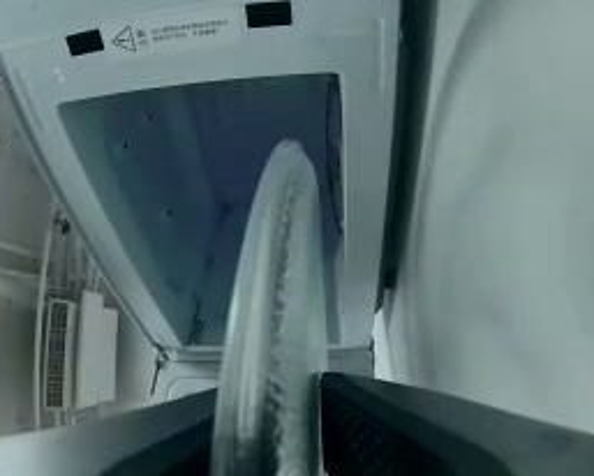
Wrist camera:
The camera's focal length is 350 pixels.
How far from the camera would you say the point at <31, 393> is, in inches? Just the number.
94.4
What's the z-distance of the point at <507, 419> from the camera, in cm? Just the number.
7.1
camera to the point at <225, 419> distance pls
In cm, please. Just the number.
7.9
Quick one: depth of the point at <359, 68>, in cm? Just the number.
16.8
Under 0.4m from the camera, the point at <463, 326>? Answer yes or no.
yes
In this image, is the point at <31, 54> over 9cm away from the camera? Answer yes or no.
yes
